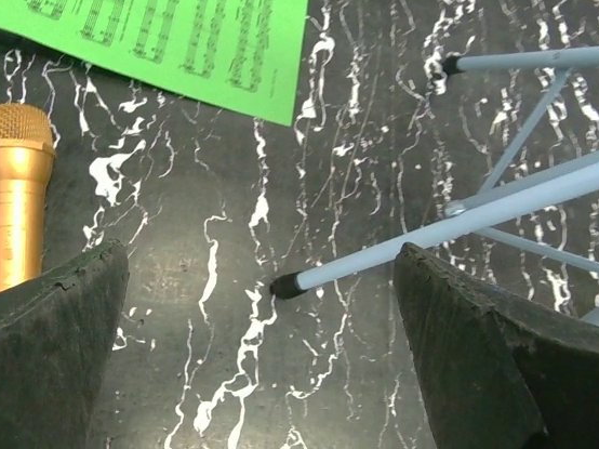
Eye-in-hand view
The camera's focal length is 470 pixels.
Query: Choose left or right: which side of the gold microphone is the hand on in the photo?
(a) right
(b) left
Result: a
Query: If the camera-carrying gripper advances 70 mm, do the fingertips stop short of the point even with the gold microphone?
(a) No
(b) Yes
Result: b
